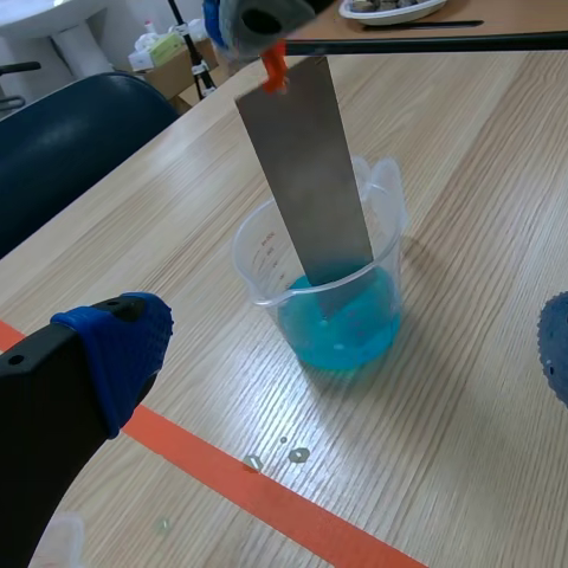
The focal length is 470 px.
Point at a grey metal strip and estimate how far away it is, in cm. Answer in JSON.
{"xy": [309, 166], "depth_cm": 21.5}
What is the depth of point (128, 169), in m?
0.568
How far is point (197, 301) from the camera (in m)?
0.369
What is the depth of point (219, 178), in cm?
49.5
